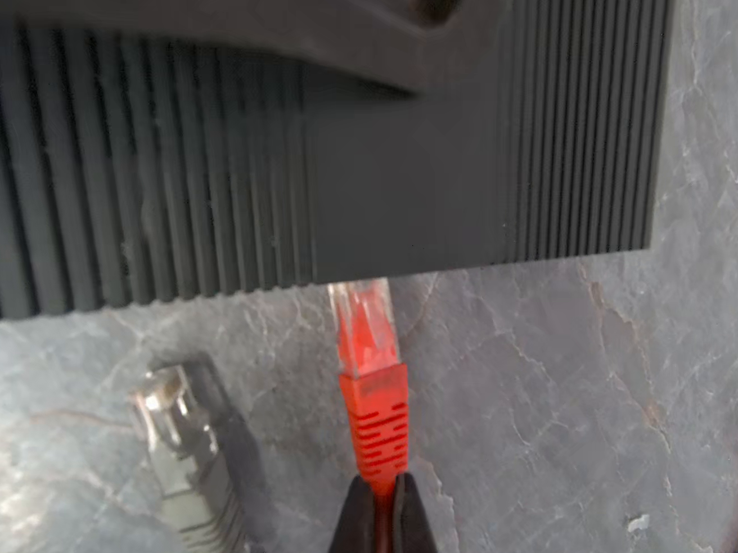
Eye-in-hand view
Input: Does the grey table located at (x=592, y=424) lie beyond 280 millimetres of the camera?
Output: No
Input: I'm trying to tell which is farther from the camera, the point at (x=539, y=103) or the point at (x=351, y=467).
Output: The point at (x=351, y=467)
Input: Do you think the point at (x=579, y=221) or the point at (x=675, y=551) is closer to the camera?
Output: The point at (x=579, y=221)
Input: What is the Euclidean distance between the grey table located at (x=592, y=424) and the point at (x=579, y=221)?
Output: 92 millimetres
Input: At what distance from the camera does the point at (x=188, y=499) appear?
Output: 82 millimetres
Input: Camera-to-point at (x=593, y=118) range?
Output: 82 millimetres
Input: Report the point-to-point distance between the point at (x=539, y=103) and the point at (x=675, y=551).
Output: 222 millimetres
